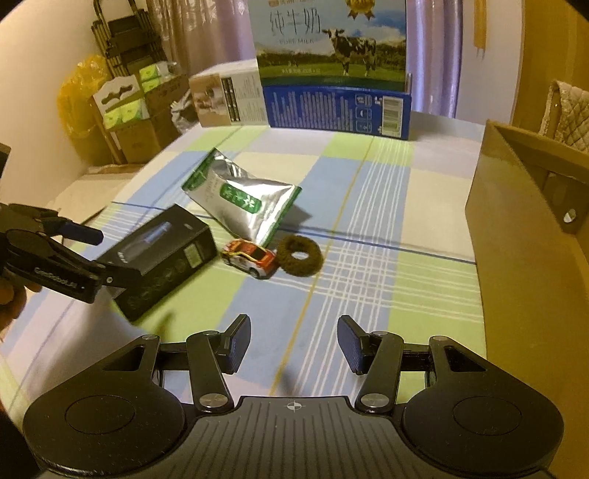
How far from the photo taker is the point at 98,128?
1082 millimetres

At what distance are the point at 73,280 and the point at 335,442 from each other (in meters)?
0.192

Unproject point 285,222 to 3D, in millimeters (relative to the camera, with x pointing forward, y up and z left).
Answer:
(322, 38, 10)

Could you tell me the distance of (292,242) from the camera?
28.7cm

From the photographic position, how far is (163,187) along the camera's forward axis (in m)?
0.420

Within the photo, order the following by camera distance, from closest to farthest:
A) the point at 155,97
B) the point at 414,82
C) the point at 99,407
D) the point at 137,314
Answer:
the point at 99,407 < the point at 137,314 < the point at 155,97 < the point at 414,82

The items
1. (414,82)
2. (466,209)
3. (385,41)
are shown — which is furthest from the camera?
(414,82)

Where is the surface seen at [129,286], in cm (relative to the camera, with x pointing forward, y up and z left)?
(21.8, -2.9, 14.9)

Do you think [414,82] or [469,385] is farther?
[414,82]

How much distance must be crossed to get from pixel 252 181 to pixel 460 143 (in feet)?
1.326

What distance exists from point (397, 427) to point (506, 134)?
0.305 m

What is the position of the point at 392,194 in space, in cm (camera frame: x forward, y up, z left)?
(33.9, 7.9, -12.8)

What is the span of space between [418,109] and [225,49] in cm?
116.9

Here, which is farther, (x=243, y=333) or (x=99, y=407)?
(x=243, y=333)

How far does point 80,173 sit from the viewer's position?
1258 mm

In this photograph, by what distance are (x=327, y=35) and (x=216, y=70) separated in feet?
0.881

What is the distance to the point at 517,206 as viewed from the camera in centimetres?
15.6

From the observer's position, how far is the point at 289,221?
0.323m

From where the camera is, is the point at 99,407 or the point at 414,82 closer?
the point at 99,407

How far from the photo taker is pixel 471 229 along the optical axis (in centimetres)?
27.2

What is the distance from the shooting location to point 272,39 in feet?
1.240

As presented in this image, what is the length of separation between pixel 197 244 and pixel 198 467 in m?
0.255

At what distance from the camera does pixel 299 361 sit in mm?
209
